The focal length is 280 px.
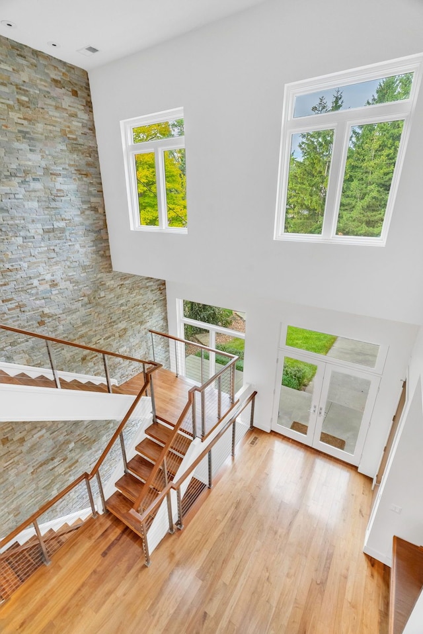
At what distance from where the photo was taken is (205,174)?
137 inches

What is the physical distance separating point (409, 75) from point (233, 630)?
557 centimetres

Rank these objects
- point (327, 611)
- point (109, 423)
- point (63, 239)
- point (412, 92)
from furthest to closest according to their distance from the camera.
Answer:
1. point (109, 423)
2. point (63, 239)
3. point (327, 611)
4. point (412, 92)

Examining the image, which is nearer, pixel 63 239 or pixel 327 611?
pixel 327 611

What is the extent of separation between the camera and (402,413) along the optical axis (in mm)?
3510

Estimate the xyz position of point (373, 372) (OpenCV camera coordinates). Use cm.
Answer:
(252, 86, 436)

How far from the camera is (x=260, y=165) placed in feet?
10.3

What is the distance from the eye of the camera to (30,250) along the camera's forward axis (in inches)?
147

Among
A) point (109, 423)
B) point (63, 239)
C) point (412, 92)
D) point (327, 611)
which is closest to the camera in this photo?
point (412, 92)

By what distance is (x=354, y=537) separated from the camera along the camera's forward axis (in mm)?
3787

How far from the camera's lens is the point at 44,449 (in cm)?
419

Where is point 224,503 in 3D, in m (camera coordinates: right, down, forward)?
(0.19, 2.78, 4.17)

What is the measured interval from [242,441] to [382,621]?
289 cm

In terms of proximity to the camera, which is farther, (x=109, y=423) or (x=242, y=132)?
(x=109, y=423)

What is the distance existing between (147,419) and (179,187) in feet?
12.1

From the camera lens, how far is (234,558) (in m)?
3.45

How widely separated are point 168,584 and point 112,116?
19.7 feet

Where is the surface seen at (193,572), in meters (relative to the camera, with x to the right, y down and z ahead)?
(-0.21, 3.00, 3.28)

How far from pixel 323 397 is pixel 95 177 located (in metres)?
5.30

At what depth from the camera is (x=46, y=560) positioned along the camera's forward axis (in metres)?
3.16

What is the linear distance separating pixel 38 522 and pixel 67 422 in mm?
1667

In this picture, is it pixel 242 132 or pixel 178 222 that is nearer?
pixel 242 132

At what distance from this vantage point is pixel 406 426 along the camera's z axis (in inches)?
115
